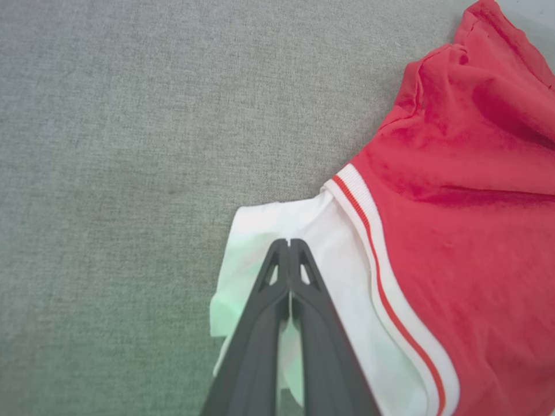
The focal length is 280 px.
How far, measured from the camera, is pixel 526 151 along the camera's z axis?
0.176 m

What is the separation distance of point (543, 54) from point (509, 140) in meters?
0.190

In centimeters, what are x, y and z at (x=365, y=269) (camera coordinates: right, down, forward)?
(4.2, 2.9, 13.2)

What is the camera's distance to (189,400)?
11.4cm

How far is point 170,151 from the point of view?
0.469 ft

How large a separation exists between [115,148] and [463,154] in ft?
0.627

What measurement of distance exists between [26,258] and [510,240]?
247 mm

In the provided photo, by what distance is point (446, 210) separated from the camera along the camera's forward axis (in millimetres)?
153

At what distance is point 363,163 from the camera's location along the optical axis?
5.67 inches

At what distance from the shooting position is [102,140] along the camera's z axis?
0.456 ft

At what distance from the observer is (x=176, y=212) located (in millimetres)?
134

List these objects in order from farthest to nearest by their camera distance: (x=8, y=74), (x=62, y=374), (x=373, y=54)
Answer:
(x=373, y=54), (x=8, y=74), (x=62, y=374)

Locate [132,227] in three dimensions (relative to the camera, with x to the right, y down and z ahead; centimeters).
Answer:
(-6.4, 0.9, 12.8)

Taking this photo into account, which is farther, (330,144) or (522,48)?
(522,48)

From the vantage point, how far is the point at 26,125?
0.135m

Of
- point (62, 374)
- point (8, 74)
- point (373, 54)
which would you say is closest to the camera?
point (62, 374)

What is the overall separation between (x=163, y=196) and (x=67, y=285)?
0.175 ft

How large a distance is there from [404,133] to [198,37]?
0.135 meters

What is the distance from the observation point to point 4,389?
103mm

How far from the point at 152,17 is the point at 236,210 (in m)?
0.132

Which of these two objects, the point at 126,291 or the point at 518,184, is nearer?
the point at 126,291

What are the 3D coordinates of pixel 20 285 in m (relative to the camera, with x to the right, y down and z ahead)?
(-0.104, 0.031, 0.114)
